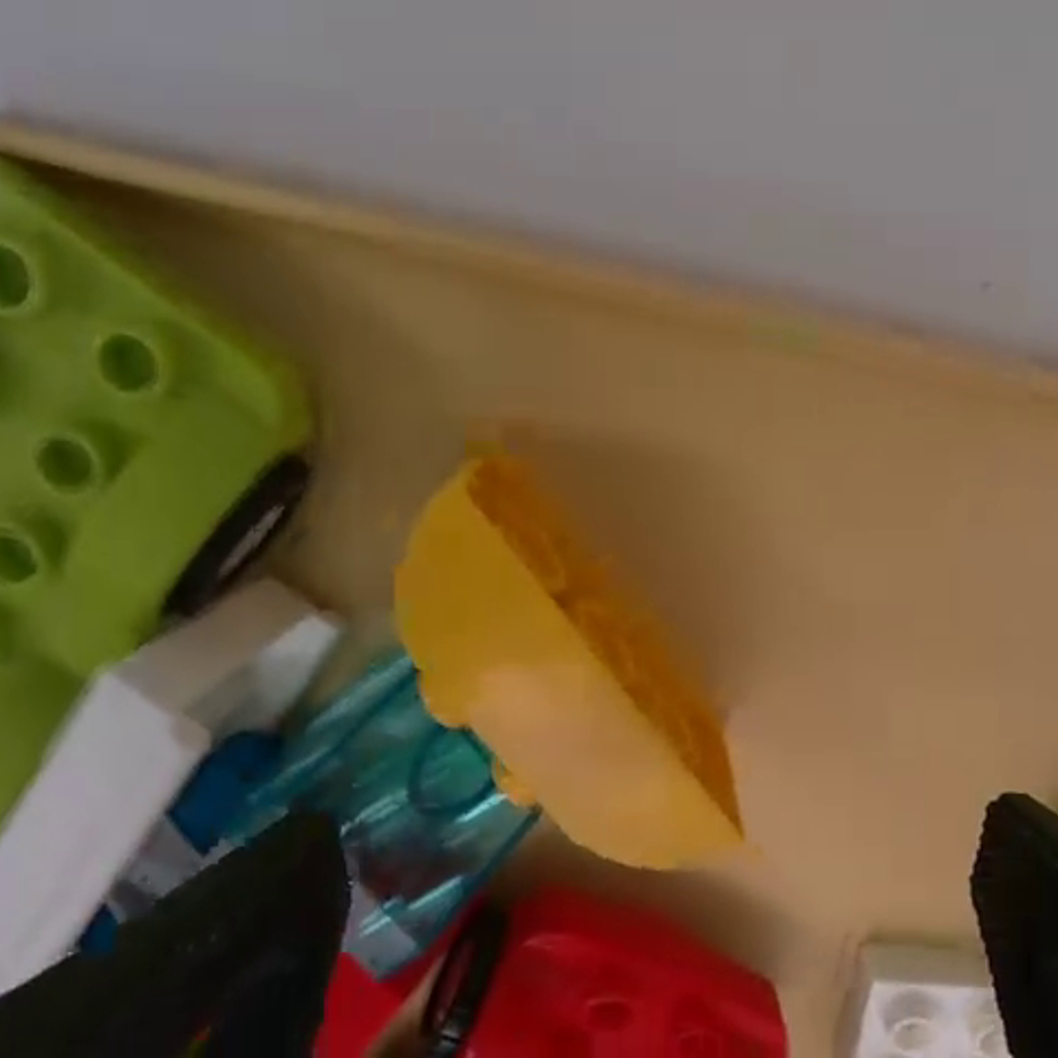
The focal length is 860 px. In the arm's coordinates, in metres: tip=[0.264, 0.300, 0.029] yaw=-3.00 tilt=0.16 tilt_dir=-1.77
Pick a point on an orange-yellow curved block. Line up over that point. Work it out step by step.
Orange-yellow curved block: at (521, 633)
Where the gripper would land: (654, 740)
Offset right in the picture ≈ -0.017 m
Offset up in the picture ≈ 0.016 m
Picture right, in the arm's axes = (cos(yaw), sin(yaw)) = (cos(-3.00), sin(-3.00)) = (-0.990, -0.141)
Picture up, in the arm's axes = (-sin(yaw), cos(yaw)) = (0.141, -0.990)
Move = offset right × picture right + offset up × picture up = -0.017 × (-0.990, -0.141) + 0.016 × (0.141, -0.990) = (0.019, -0.013) m
Goal = tip + move = (0.264, 0.300) + (0.019, -0.013) = (0.283, 0.287) m
Distance to move = √(0.019² + (-0.013)²) = 0.023 m
Lined up before the move (within 0.02 m)? 0.023 ≥ 0.02, so no
